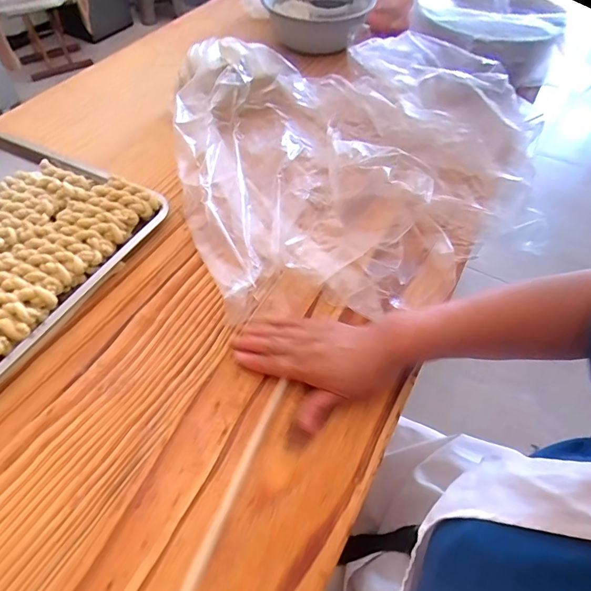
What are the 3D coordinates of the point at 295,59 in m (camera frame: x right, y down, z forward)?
(0.000, -0.396, 0.704)

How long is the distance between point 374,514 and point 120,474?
27.9 centimetres

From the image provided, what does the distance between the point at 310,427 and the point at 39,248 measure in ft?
1.195

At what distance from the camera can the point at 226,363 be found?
43.3 centimetres

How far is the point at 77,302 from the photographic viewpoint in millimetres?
467

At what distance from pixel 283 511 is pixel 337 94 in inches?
20.25

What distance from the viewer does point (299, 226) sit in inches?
19.98

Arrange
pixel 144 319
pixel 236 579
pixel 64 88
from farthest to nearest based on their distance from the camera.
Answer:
pixel 64 88 → pixel 144 319 → pixel 236 579

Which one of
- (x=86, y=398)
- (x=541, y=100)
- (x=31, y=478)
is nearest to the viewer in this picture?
(x=31, y=478)

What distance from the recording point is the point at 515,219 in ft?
1.555

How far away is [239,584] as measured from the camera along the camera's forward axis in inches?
12.62

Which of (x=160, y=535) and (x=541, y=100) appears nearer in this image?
(x=160, y=535)

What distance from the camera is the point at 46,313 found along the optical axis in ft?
1.498

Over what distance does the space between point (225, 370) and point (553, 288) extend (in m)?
0.311

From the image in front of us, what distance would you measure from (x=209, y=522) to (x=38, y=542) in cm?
13.7

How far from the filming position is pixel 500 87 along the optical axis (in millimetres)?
443

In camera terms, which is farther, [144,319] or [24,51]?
[24,51]

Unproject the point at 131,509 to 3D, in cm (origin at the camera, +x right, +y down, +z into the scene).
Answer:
(-13.8, 18.0, 35.3)

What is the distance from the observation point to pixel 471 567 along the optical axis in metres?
0.236

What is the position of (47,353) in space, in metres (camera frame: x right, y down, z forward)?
(-0.256, 0.060, 0.433)

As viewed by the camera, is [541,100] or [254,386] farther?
[541,100]

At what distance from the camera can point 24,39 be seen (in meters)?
1.469

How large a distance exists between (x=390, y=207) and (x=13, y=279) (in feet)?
1.387
